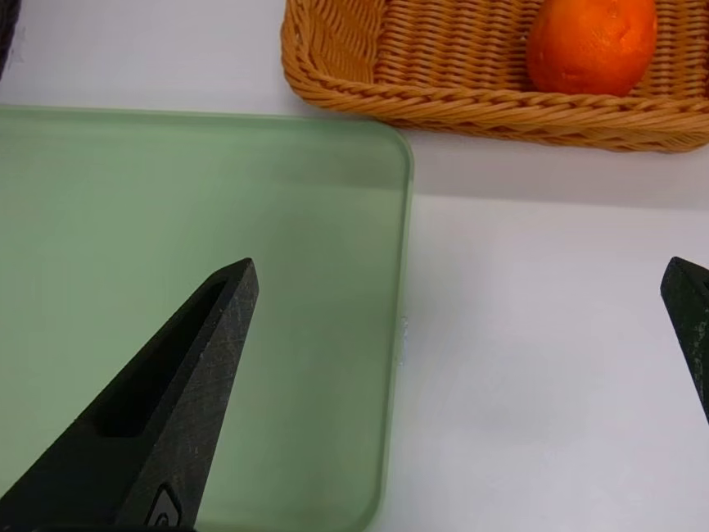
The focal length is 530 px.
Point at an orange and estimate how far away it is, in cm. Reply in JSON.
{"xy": [591, 39], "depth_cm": 28.2}
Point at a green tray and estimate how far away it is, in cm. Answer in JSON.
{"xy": [67, 214], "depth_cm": 36.2}
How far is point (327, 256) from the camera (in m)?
0.344
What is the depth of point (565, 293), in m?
0.332
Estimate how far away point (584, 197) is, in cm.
34.6
